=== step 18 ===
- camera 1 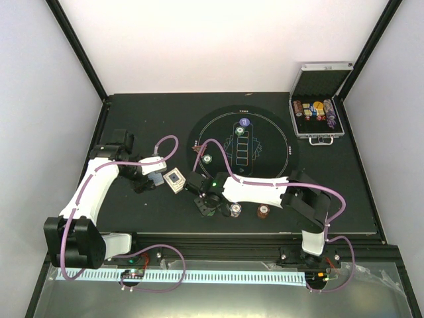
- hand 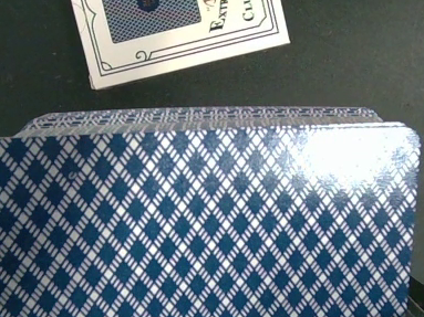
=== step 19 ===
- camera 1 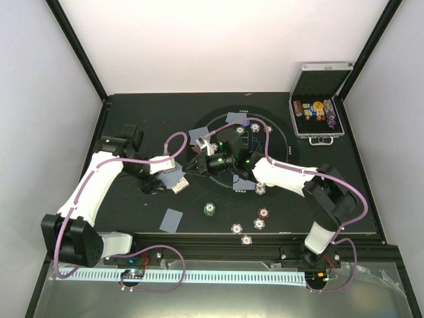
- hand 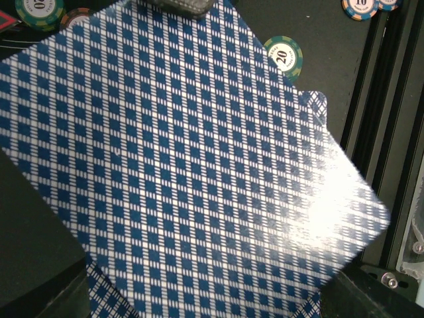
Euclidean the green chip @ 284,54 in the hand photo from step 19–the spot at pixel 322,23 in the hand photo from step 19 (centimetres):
7.6
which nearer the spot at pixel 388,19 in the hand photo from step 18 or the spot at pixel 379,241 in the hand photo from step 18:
spot at pixel 379,241 in the hand photo from step 18
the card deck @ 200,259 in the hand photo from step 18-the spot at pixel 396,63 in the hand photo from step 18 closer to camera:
card deck @ 200,259 in the hand photo from step 18
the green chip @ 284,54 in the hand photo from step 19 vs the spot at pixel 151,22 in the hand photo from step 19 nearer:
spot at pixel 151,22 in the hand photo from step 19
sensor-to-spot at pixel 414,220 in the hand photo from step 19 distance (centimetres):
27.1
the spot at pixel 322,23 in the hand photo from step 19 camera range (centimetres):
26.8
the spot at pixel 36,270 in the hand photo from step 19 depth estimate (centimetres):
23.3
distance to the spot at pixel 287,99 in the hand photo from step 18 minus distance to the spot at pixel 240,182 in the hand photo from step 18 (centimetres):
13.3
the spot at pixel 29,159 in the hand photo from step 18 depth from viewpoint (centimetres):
7.0
